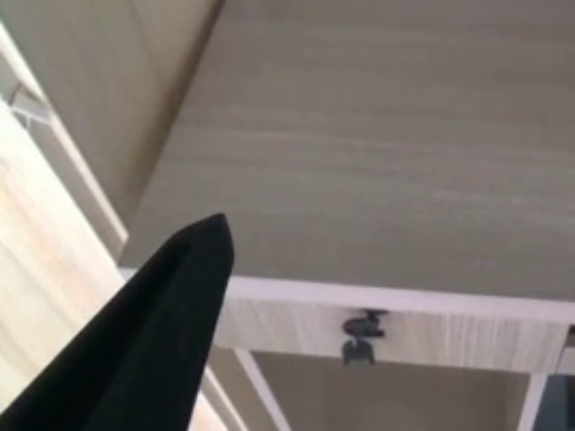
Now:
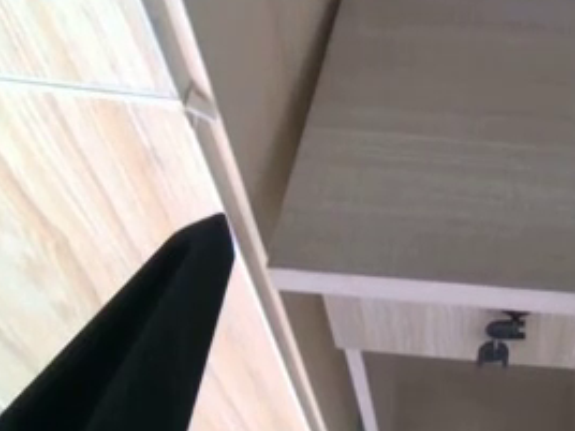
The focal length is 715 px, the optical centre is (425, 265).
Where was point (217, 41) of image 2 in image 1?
[47, 42]
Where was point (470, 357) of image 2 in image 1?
[340, 355]
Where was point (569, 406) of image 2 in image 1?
[497, 406]
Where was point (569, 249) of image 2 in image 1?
[420, 246]
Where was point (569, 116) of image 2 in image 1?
[438, 113]
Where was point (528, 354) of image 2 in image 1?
[403, 352]
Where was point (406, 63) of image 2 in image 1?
[281, 62]
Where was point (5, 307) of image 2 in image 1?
out of view
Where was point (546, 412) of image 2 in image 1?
[477, 410]
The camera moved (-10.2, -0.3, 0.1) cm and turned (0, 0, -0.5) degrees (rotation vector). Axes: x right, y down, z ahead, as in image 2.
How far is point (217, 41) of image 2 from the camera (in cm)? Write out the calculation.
Match in image 1: (47, 42)
Lens distortion: small
Without the rotation = (47, 42) rotated by (0, 0, 0.5) degrees = (49, 39)
Disparity in x = 49 − 217 = -168 px
Pixels from centre = 49 − 425 = -376 px
Depth = (focal length × move right − pixels from centre × move ahead) ÷ disparity = (715 × (-10.2) − (-376) × 0.1) ÷ (-168) = (-7293 − (-37.6)) ÷ (-168) = -7255.4 ÷ (-168) = 43.2 cm
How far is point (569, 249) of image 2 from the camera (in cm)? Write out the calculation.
Match in image 1: (420, 246)
Lens distortion: small
Without the rotation = (420, 246) rotated by (0, 0, 0.5) degrees = (420, 246)
Disparity in x = 420 − 569 = -149 px
Pixels from centre = 420 − 425 = -5 px
Depth = (focal length × move right − pixels from centre × move ahead) ÷ disparity = (715 × (-10.2) − (-5) × 0.1) ÷ (-149) = (-7293 − (-0.5)) ÷ (-149) = -7292.5 ÷ (-149) = 48.9 cm
